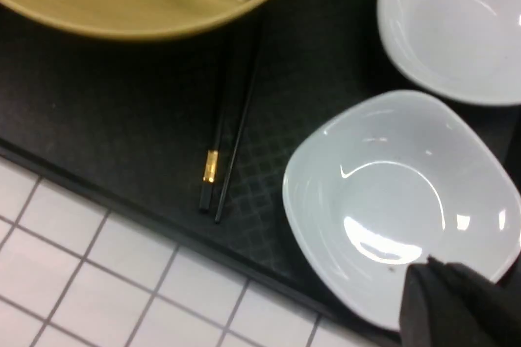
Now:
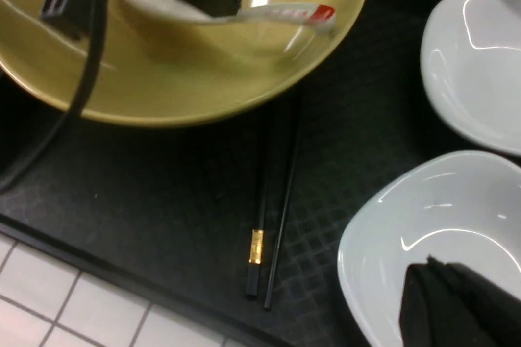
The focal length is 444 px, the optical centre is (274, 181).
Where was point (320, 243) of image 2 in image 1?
[270, 167]
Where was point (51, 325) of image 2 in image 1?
[12, 226]
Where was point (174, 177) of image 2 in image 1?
[133, 94]
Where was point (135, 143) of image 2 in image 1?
[94, 56]
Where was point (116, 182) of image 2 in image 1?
[75, 94]
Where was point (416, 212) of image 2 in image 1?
[357, 145]
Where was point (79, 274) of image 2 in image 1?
[39, 180]
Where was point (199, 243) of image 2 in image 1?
[156, 159]
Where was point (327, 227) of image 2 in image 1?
[278, 153]
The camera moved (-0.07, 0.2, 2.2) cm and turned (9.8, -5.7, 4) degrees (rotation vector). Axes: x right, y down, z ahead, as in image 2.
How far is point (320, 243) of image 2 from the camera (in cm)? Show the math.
In image 1: (270, 167)
Lens distortion: small
Without the rotation = (270, 167) rotated by (-9.8, 5.7, -4) degrees = (316, 242)
Parallax in x = 316 − 320 = -4 px, too small to triangulate
Estimated depth ≈ 27.0 cm
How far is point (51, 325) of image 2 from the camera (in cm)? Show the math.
In image 1: (12, 226)
Lens distortion: small
Without the rotation = (12, 226) rotated by (-9.8, 5.7, -4) degrees = (67, 317)
Parallax in x = 67 − 51 = 16 px
Pixels from centre = 67 − 274 = -207 px
Depth = (focal length × move right − pixels from centre × move ahead) / parallax = (444 × (-0.07) − (-207) × 2.2) / 16 = (-31.08 − (-455.4)) / 16 = 424.32 / 16 = 26.5 cm
